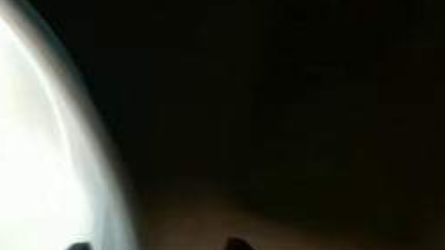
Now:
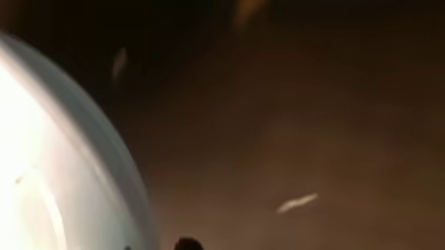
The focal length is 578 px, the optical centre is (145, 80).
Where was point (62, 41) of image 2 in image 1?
out of view
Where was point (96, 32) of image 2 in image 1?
out of view
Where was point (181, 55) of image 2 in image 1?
out of view
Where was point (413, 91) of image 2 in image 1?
out of view
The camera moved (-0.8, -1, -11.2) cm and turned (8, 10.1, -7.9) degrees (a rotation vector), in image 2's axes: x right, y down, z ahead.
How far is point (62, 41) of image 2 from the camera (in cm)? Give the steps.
In image 1: out of view, so can't triangulate
Depth ≈ 22.4 cm
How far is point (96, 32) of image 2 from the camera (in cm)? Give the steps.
In image 1: out of view, so can't triangulate
Depth ≈ 22.3 cm
